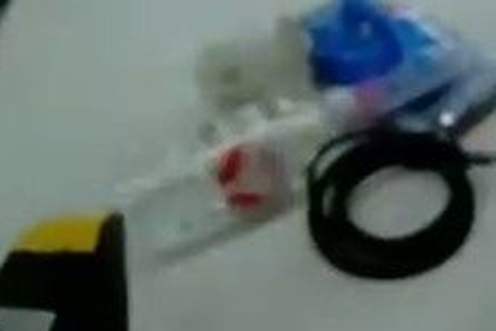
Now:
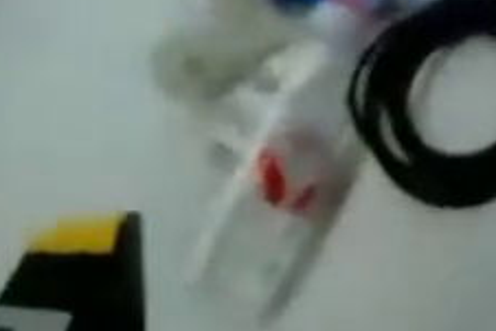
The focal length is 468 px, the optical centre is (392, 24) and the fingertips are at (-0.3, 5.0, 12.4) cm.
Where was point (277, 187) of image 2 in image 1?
[230, 176]
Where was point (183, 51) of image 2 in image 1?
[228, 61]
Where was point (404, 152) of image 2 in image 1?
[331, 214]
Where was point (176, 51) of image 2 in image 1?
[223, 57]
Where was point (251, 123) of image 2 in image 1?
[241, 127]
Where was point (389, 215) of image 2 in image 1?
[292, 247]
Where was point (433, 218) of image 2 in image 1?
[321, 266]
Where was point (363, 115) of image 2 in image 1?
[317, 179]
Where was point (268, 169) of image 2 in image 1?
[232, 162]
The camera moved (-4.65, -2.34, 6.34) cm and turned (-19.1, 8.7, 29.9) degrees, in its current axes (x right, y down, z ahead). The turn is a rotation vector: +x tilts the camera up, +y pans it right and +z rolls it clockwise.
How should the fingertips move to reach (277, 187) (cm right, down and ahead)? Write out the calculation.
Same point in image 1: (230, 176)
Lens distortion: too large to triangulate
Estimated depth ≈ 20.4 cm
Right of the camera ≈ -5.4 cm
Down from the camera ≈ 7.6 cm
Offset = (right, down, depth) - fingertips = (-5.4, 7.6, 20.4) - (-0.3, 5.0, 12.4) = (-5.1, 2.6, 8.0) cm
Between the fingers? no
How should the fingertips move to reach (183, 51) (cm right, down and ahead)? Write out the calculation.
Same point in image 1: (228, 61)
Lens distortion: too large to triangulate
Estimated depth ≈ 26.8 cm
Right of the camera ≈ -12.9 cm
Down from the camera ≈ 1.6 cm
Offset = (right, down, depth) - fingertips = (-12.9, 1.6, 26.8) - (-0.3, 5.0, 12.4) = (-12.6, -3.4, 14.4) cm
Between the fingers? no
